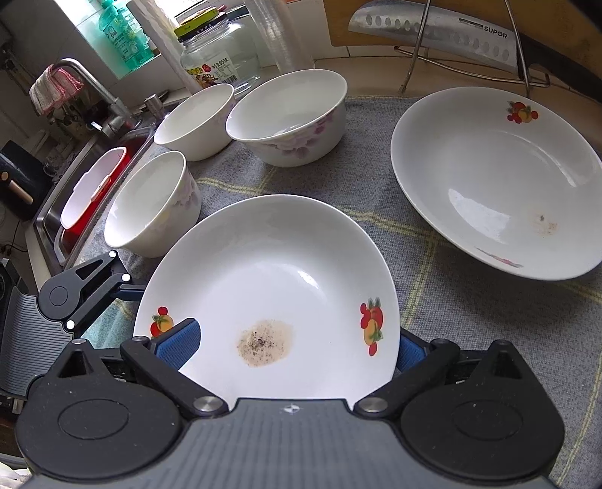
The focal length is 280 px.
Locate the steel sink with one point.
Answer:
[48, 225]

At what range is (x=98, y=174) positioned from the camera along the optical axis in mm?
510

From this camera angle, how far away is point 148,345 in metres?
0.090

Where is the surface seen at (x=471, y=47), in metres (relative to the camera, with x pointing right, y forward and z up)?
(0.161, 0.158, 0.188)

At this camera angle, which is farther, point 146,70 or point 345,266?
point 146,70

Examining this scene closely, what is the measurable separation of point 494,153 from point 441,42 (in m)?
0.119

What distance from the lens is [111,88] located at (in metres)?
0.608

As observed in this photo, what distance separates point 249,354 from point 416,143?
184 millimetres

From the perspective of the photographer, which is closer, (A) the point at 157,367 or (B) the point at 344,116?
(A) the point at 157,367

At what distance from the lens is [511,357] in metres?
0.065

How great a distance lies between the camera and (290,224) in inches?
7.10

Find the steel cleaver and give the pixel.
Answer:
(433, 29)

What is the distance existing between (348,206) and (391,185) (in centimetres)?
3.6

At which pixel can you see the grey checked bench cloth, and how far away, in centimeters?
[451,301], 14.2 centimeters

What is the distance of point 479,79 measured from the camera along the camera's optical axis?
0.693ft

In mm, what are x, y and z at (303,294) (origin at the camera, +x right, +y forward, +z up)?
(8, 171, -22)

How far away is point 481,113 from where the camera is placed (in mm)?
173

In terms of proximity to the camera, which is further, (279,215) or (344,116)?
(344,116)

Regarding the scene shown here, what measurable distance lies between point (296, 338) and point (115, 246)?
162 millimetres

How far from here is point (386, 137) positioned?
0.217 meters
